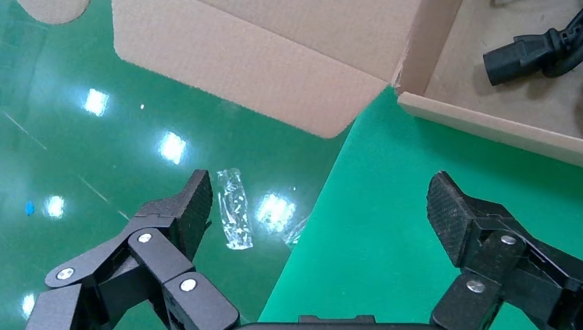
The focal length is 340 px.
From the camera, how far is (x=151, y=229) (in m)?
0.109

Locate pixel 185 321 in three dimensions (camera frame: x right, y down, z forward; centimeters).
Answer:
(-2.5, 3.7, 8.0)

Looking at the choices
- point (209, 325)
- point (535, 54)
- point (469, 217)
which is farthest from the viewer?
point (535, 54)

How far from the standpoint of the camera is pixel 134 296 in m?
0.103

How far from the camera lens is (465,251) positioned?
12.3 cm

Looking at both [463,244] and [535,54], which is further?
[535,54]

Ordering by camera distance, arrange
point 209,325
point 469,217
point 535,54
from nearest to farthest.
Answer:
1. point 209,325
2. point 469,217
3. point 535,54

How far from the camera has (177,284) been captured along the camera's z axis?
0.280 ft

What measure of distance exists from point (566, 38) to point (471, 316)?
0.198 meters

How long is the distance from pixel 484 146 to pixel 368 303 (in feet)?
0.450

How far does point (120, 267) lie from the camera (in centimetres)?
10.0

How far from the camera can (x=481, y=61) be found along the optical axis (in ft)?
0.743

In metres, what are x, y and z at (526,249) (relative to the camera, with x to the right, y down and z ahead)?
(0.074, 0.027, 0.105)

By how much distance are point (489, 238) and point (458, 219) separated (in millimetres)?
25

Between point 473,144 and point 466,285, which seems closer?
point 466,285

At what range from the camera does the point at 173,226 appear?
11.6cm

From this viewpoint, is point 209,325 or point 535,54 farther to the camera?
point 535,54

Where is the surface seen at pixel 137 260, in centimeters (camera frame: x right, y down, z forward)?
(-4.5, 2.8, 10.0)

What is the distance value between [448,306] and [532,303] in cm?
4.4

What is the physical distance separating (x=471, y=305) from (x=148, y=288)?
9.0 centimetres

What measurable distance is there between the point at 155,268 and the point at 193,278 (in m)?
0.012

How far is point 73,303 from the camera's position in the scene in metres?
0.081

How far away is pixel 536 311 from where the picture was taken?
99 millimetres
